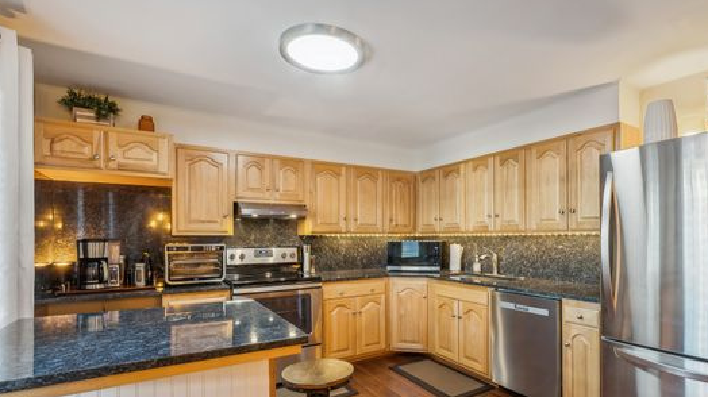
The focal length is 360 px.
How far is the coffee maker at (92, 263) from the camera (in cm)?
287.7
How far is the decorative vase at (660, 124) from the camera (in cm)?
217.0
